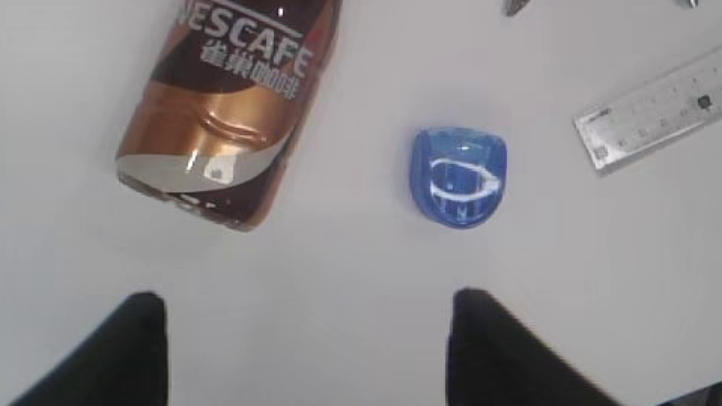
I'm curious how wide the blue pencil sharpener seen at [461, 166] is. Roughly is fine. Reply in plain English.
For the blue pencil sharpener seen at [461, 166], the width is 0.04 m.
